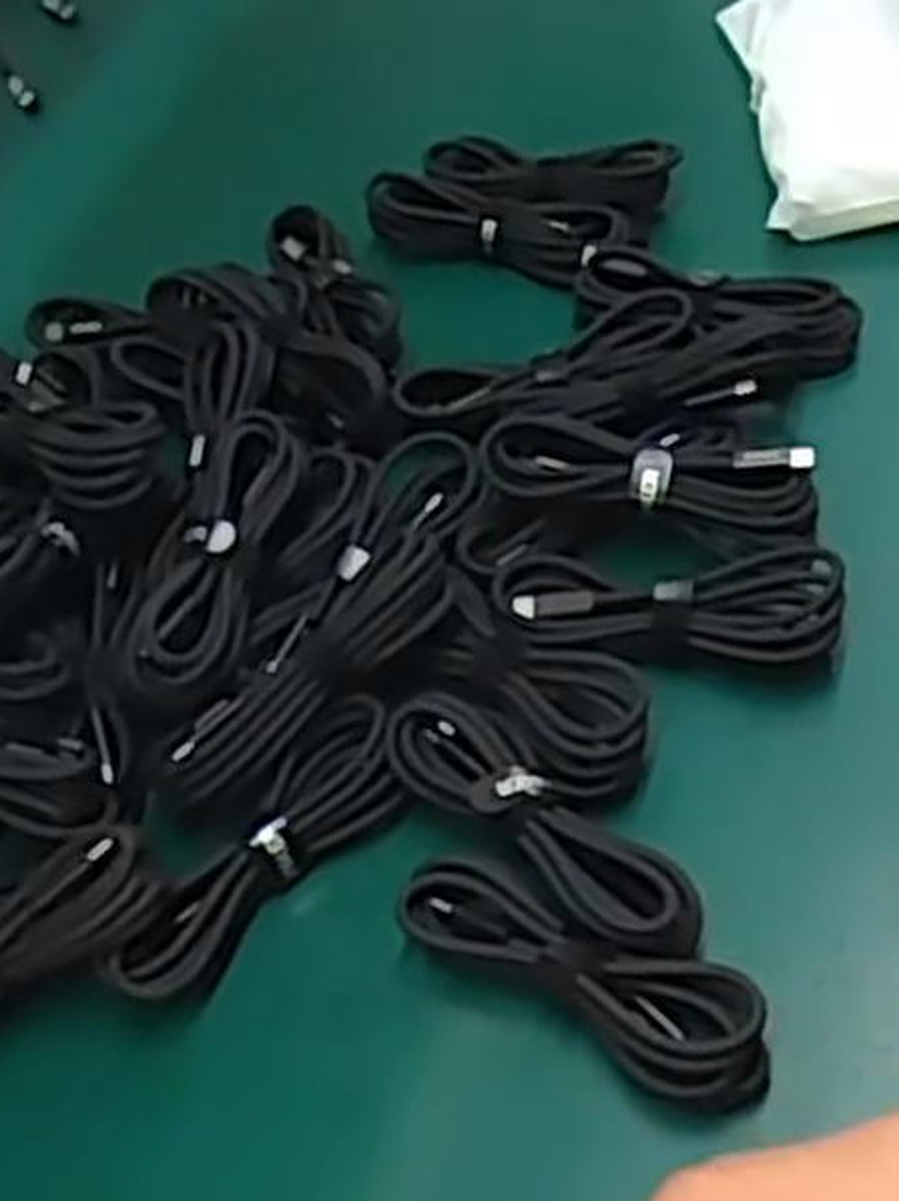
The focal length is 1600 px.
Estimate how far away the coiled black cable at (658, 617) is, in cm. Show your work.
Edge pixels: (493, 602), (847, 602)
Physical size ≈ 11.2 cm
Size in the image = 847 - 493 = 354 px
Distance = focal length · physical size / size in the image = 1600 · 11.2 / 354 = 50.6 cm
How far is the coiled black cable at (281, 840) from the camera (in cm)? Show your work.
Edge pixels: (387, 714), (133, 999)
Physical size ≈ 11.1 cm
Size in the image = √((387 - 133)² + (999 - 714)²) = 382 px
Distance = focal length · physical size / size in the image = 1600 · 11.1 / 382 = 46.5 cm
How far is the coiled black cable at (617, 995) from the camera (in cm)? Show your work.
Edge pixels: (402, 891), (771, 1076)
Physical size ≈ 11.0 cm
Size in the image = √((771 - 402)² + (1076 - 891)²) = 413 px
Distance = focal length · physical size / size in the image = 1600 · 11.0 / 413 = 42.6 cm
